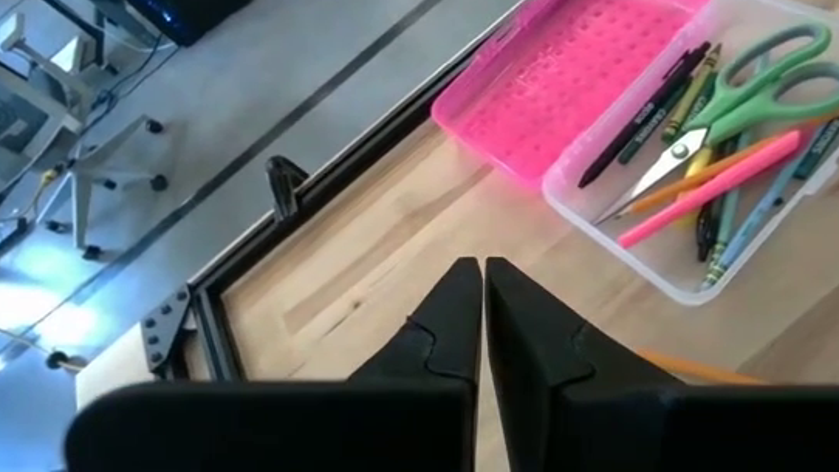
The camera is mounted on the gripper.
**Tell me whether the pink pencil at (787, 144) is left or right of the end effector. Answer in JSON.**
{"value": "right"}

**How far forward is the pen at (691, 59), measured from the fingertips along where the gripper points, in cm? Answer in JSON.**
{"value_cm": 29.2}

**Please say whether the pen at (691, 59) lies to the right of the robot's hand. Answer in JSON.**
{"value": true}

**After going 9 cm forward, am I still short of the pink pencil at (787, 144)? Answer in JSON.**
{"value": true}

